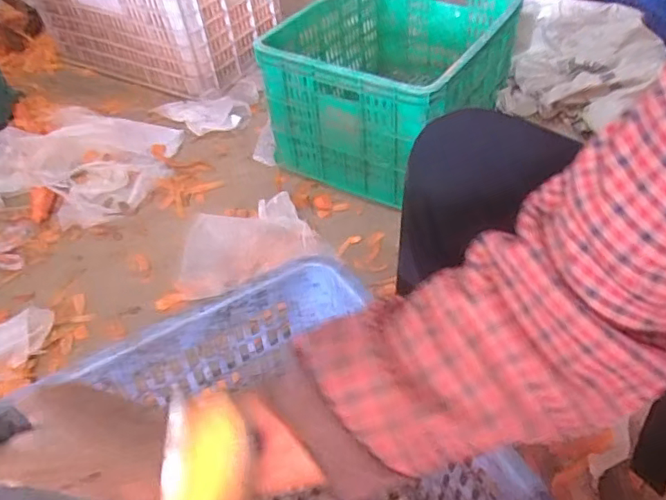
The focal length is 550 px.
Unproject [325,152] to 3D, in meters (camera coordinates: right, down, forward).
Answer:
(-0.011, -0.185, 1.021)

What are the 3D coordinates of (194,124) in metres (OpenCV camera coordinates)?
(-0.296, -0.277, 1.225)

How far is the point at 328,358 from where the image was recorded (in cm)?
27.6

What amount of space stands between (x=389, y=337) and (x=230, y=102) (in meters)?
1.053

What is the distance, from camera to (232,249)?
3.020 ft

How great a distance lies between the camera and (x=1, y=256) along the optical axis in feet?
3.234

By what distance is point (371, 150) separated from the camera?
93.4 cm

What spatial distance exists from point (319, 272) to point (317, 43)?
70.1 centimetres

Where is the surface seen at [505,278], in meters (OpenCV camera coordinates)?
(0.091, 0.015, 0.281)

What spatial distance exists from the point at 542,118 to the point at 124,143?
0.890 metres

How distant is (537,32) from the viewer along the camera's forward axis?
4.054 ft

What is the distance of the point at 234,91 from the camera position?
1264mm

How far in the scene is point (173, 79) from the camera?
1.273 meters

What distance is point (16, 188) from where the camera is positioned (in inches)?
43.01

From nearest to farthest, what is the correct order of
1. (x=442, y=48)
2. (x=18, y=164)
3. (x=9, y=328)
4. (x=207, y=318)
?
(x=207, y=318) → (x=9, y=328) → (x=18, y=164) → (x=442, y=48)

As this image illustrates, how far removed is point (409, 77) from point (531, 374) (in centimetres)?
115.6

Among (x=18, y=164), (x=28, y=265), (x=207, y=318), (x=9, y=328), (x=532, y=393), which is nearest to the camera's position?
(x=532, y=393)

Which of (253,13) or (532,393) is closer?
(532,393)

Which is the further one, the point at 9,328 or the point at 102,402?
the point at 9,328

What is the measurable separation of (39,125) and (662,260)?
1.283 meters

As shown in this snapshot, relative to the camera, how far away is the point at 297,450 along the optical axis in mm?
276

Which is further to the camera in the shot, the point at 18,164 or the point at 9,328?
the point at 18,164

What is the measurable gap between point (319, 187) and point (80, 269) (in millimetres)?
416
